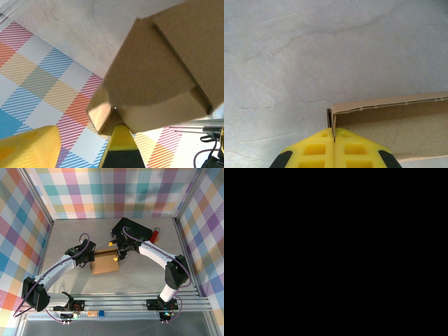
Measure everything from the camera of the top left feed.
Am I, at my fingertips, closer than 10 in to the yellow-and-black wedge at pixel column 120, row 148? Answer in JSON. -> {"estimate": true}
